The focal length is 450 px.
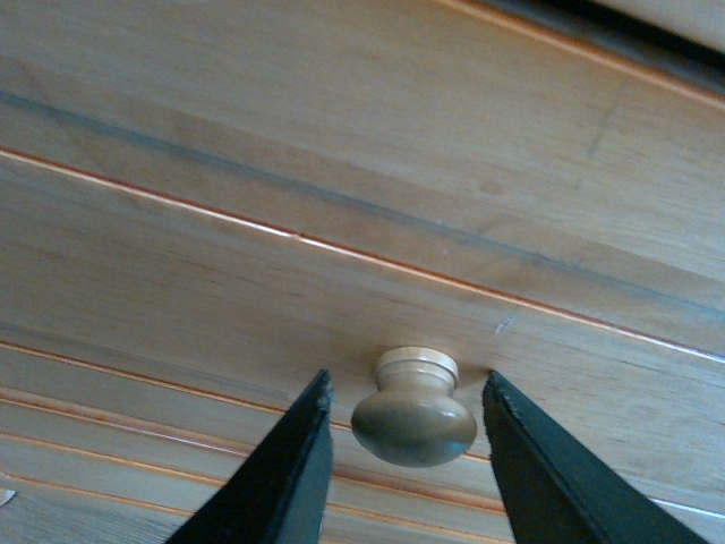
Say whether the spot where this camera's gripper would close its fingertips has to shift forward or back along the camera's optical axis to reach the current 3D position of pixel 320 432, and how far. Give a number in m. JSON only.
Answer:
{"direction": "back", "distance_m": 0.023}

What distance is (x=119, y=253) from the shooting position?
3.24 inches

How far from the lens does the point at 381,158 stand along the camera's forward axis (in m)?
0.06

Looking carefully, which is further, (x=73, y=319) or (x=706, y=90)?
(x=73, y=319)

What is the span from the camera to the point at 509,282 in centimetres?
7.6

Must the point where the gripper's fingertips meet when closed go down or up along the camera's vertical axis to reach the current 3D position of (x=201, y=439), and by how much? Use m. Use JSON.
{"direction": "down", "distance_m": 0.031}

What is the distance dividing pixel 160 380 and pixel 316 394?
5.9cm

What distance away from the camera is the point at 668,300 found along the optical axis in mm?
75

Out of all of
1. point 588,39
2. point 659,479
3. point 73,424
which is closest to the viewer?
point 588,39

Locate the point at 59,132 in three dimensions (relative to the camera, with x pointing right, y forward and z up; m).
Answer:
(-0.045, 0.066, 0.021)

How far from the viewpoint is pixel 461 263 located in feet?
0.24

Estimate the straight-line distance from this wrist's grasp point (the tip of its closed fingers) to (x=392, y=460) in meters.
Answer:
0.02

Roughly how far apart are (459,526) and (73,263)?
173mm

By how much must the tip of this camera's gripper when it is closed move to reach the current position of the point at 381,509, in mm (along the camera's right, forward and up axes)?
(-1, 79, -70)

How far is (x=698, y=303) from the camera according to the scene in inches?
2.93

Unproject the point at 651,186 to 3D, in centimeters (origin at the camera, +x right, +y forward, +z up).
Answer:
(3.9, 6.0, 1.2)

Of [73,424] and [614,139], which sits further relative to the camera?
[73,424]

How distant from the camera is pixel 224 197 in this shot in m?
0.07

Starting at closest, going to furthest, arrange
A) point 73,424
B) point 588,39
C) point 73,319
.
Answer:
1. point 588,39
2. point 73,319
3. point 73,424

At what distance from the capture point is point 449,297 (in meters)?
0.08

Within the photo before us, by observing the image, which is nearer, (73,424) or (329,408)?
(329,408)

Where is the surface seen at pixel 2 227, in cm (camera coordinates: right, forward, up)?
(-6.6, 8.2, 0.9)

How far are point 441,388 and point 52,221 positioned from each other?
0.08m

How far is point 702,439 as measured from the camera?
0.351 ft

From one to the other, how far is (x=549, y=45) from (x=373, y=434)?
0.234ft

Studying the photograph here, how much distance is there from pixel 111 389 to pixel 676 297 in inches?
5.53
